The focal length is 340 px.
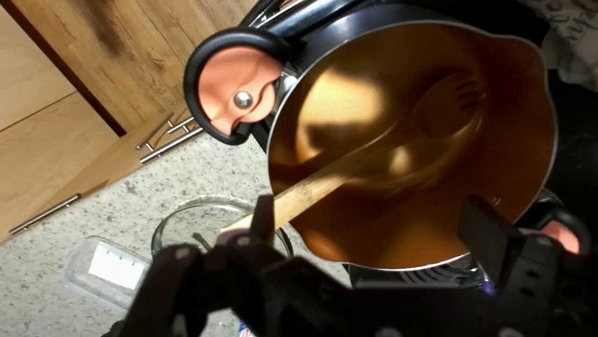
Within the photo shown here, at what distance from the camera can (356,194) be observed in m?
0.426

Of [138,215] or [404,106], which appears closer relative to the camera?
[404,106]

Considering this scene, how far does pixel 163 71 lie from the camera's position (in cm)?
136.1

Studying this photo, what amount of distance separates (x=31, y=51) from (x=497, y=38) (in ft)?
4.818

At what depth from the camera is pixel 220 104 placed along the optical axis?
0.232 metres

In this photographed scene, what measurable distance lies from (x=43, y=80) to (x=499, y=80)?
4.507 ft

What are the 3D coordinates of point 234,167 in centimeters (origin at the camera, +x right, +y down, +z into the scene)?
(-9.7, -0.2, 49.5)

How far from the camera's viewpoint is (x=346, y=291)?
8.6 centimetres

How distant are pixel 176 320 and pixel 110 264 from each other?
62.5cm

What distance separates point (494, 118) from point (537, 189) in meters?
0.101

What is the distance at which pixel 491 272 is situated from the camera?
13.4 cm

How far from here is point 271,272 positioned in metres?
0.093

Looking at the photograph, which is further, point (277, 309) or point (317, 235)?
point (317, 235)

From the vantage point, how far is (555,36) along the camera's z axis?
12.65 inches

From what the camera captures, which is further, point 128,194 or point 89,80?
point 89,80

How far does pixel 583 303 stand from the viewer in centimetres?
11.3

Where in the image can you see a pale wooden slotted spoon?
(336, 173)

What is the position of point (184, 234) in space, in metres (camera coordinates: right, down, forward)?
(-0.192, 0.107, 0.564)
